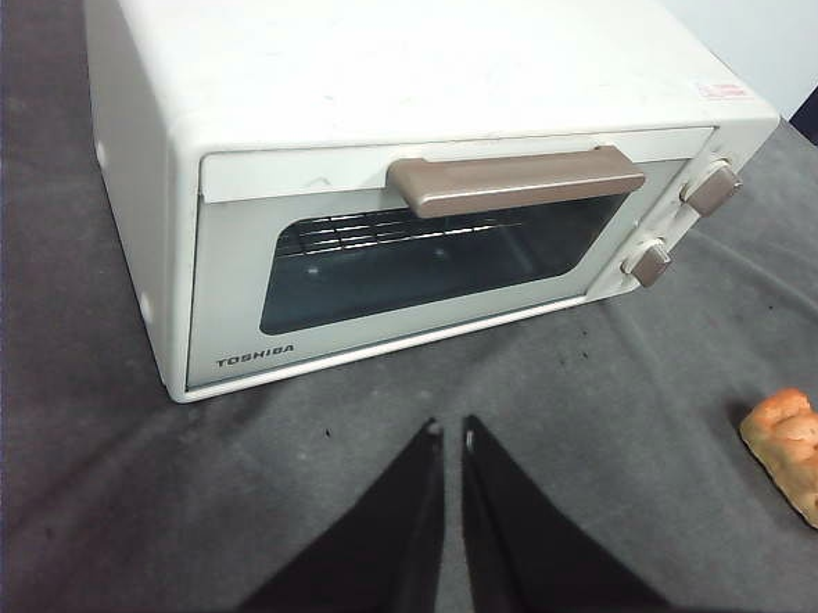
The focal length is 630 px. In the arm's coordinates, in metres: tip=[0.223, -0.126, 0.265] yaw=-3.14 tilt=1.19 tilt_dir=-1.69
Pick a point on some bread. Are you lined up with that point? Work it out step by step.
Bread: pixel (811, 461)
Spot straight below the gripper: below the picture
Error right in the picture ≈ 0.320 m
Error up in the picture ≈ 0.166 m
Picture right, in the arm's axes = (cos(yaw), sin(yaw)) = (cos(-3.14), sin(-3.14)) = (-1.000, -0.002)
Picture up, in the arm's axes = (-sin(yaw), cos(yaw)) = (0.002, -1.000)
Move = error right * picture right + error up * picture up = 0.320 * (-1.000, -0.002) + 0.166 * (0.002, -1.000) = (-0.320, -0.167) m
Target = tip + move = (0.223, -0.126) + (-0.320, -0.167) = (-0.097, -0.293) m
Distance to move = sqrt((-0.320)^2 + (-0.167)^2) = 0.361 m
Lined up (within 0.02 m)? 0.361 >= 0.02, so no
